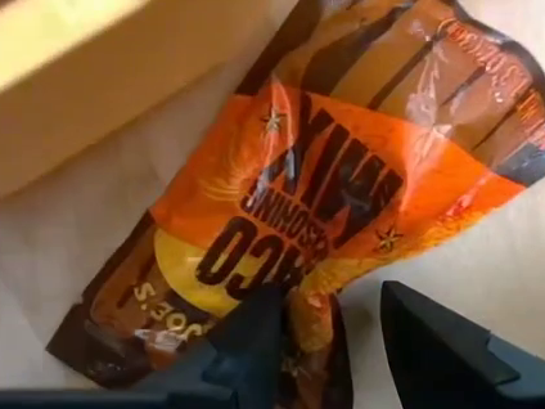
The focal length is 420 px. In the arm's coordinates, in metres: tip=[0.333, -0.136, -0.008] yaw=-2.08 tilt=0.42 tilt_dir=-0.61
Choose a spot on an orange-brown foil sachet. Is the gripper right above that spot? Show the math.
Orange-brown foil sachet: at (315, 205)
Going straight down, the gripper lands at: (327, 299)
Error right in the image ≈ -0.005 m
Error up in the image ≈ 0.023 m
Image right, in the arm's axes = (cos(yaw), sin(yaw)) = (cos(-2.08), sin(-2.08)) = (-0.487, -0.873)
Image up, in the arm's axes = (-sin(yaw), cos(yaw)) = (0.873, -0.487)
Move = error right × image right + error up × image up = -0.005 × (-0.487, -0.873) + 0.023 × (0.873, -0.487) = (0.023, -0.007) m
Target = tip + move = (0.333, -0.136) + (0.023, -0.007) = (0.356, -0.143) m
Distance to move = √(0.023² + (-0.007)²) = 0.024 m
Lined up (within 0.02 m)? 0.024 ≥ 0.02, so no
